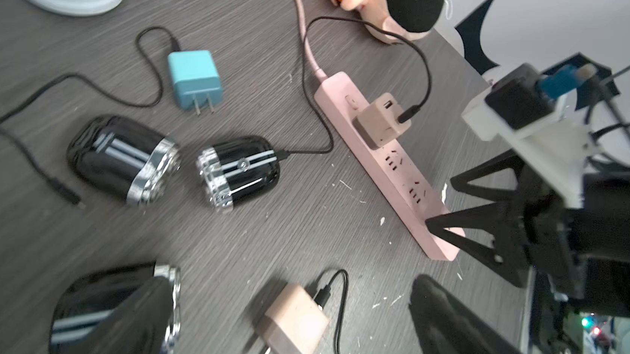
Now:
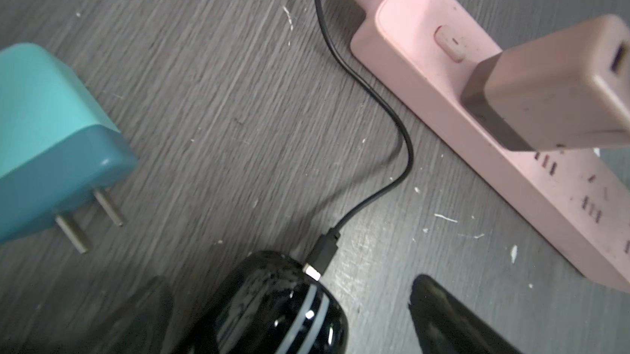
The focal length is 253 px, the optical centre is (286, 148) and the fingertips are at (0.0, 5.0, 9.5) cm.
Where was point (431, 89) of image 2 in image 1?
[341, 117]
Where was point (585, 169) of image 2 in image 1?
[412, 175]
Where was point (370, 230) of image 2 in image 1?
[304, 172]
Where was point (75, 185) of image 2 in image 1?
[205, 90]
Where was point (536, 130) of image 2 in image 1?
[373, 131]
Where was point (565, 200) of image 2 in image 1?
[400, 184]
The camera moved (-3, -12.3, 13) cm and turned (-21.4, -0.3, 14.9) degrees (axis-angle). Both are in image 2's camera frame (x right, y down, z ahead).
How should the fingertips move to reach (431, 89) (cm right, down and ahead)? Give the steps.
In image 1: (341, 117)
Lens distortion: small
Without the rotation = (341, 117) rotated by (21.4, 0.3, -14.9) degrees = (325, -4)
Parallax in x = 325 − 431 = -106 px
Pixels from centre = 325 − 286 = 39 px
Depth = (focal length × move right − pixels from centre × move ahead) ÷ parallax = (253 × (-3) − 39 × 13) ÷ (-106) = (-759 − 507) ÷ (-106) = -1266 ÷ (-106) = 11.9 cm
Right of the camera ≈ 6.8 cm
Down from the camera ≈ -2.6 cm
Offset = (right, down, depth) − fingertips = (6.8, -2.6, 11.9) − (0.0, 5.0, 9.5) = (6.8, -7.6, 2.4) cm
Is that point where the fingertips would close? no
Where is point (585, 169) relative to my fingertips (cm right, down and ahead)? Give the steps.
In image 1: (412, 175)
Lens distortion: small
Without the rotation = (412, 175) rotated by (21.4, 0.3, -14.9) degrees = (411, 43)
Parallax in x = 411 − 585 = -174 px
Pixels from centre = 411 − 286 = 125 px
Depth = (focal length × move right − pixels from centre × move ahead) ÷ parallax = (253 × (-3) − 125 × 13) ÷ (-174) = (-759 − 1625) ÷ (-174) = -2384 ÷ (-174) = 13.7 cm
Right of the camera = (x − centre x) × depth ÷ focal length = (585 − 286) × 13.7 ÷ 253 = 16.2 cm
Down from the camera = (y − centre y) × depth ÷ focal length = (169 − 148) × 13.7 ÷ 253 = 1.1 cm
Offset = (right, down, depth) − fingertips = (16.2, 1.1, 13.7) − (0.0, 5.0, 9.5) = (16.2, -3.9, 4.2) cm
Is that point where the fingertips would close? no
